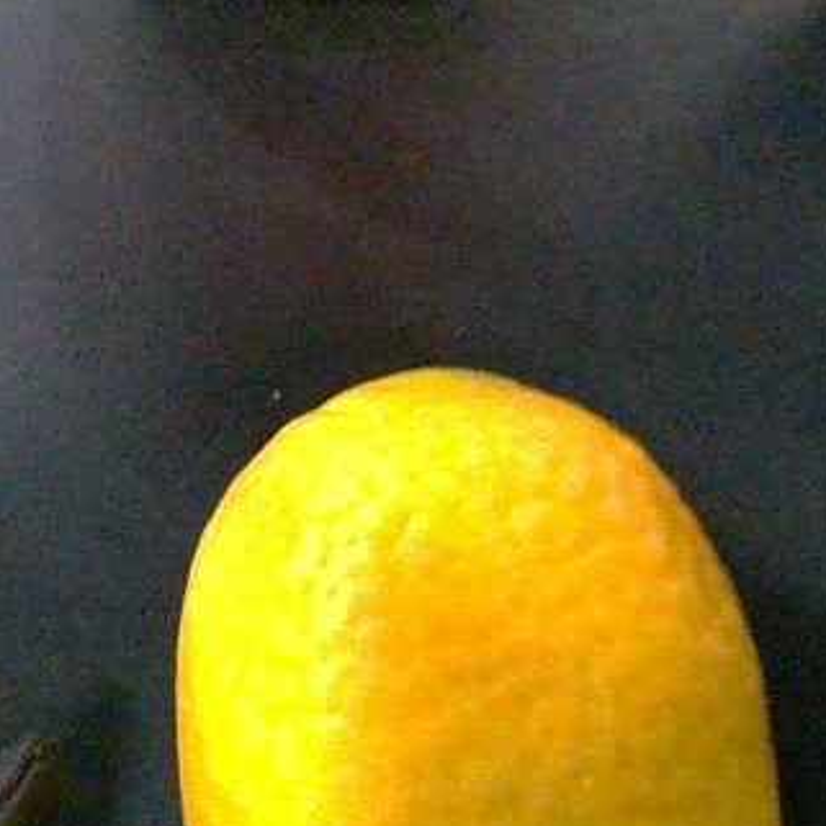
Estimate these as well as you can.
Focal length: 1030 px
> Quick one: in the hand's frame, is the pale yellow oval fruit at <477, 744> up or down from the tool line, and how far? Round it. Reply in plain English.
Moving 2 cm up aligns it.
